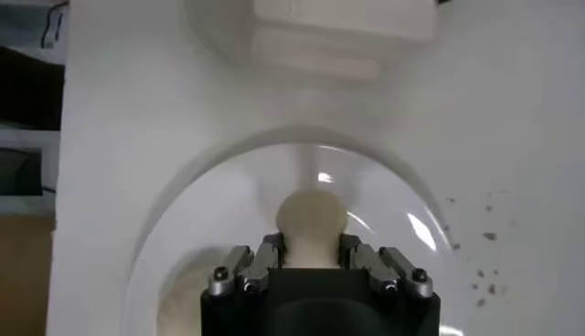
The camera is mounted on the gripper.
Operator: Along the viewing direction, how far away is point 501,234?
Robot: 12.8 inches
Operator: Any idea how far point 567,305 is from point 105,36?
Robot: 22.3 inches
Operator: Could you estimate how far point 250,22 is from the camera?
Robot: 12.5 inches
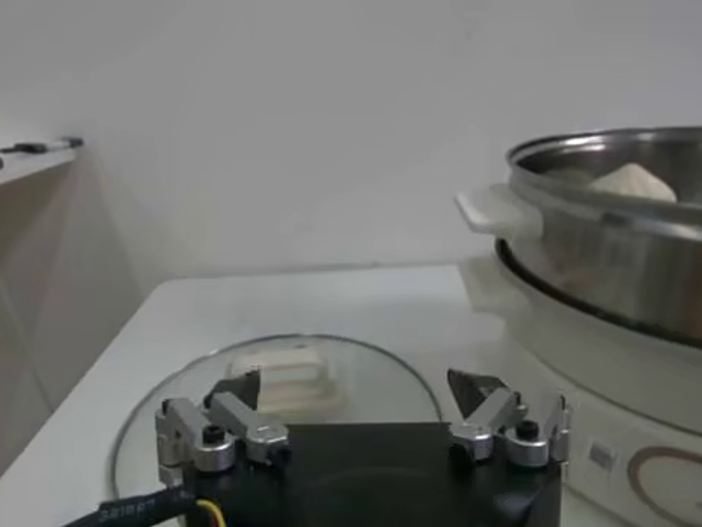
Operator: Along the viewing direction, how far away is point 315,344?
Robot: 20.7 inches
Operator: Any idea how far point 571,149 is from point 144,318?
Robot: 20.8 inches
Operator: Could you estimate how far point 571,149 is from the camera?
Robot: 17.0 inches
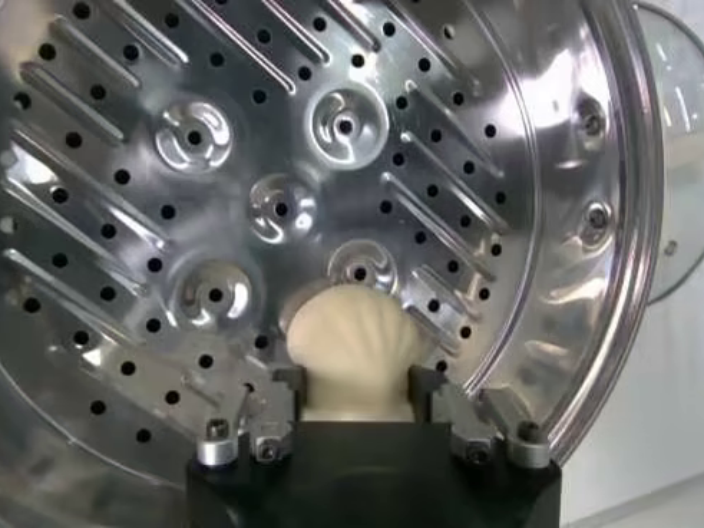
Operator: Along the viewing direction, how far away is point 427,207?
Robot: 9.6 inches
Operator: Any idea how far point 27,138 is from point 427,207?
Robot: 7.3 inches
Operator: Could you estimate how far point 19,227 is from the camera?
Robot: 7.9 inches
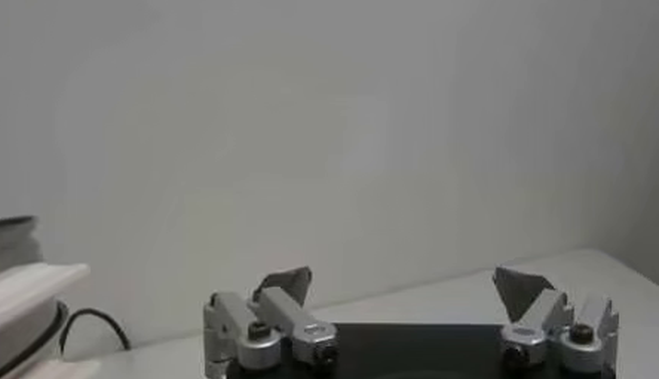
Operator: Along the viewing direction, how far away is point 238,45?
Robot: 23.4 inches
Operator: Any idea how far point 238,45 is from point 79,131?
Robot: 8.9 inches
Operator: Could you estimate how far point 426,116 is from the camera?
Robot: 23.3 inches
